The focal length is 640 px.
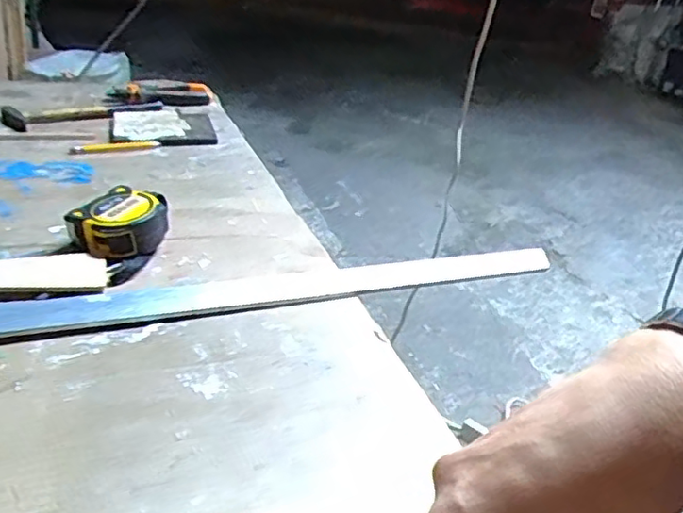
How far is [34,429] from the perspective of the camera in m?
0.357

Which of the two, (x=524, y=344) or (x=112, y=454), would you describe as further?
(x=524, y=344)

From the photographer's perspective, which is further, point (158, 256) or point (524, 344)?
point (524, 344)

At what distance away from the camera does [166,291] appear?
0.483 meters

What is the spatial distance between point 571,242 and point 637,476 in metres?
2.489

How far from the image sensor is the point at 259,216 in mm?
634

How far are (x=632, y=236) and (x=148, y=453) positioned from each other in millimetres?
2605

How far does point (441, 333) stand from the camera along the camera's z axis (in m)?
1.824

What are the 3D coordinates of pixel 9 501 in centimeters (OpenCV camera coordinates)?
(-16.5, 12.2, 31.7)

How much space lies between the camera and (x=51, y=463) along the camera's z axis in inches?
13.30

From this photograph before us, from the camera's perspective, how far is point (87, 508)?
31.4 centimetres

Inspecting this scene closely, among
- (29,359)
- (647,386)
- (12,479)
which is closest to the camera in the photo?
(647,386)

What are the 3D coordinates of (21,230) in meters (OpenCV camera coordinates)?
(-0.280, -0.023, 0.555)

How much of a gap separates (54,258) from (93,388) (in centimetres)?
14.5

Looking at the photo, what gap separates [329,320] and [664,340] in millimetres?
289

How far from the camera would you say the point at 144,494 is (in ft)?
1.067

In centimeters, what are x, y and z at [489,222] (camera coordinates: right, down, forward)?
(60.3, -14.1, 259.8)

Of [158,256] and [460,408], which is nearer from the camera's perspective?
[158,256]

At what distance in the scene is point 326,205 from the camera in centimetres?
255.0

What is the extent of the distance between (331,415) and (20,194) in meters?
0.417

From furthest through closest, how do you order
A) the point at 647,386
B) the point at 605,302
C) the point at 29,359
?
the point at 605,302, the point at 29,359, the point at 647,386

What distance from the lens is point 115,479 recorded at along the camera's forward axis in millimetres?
332

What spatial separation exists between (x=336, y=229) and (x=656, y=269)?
1196mm
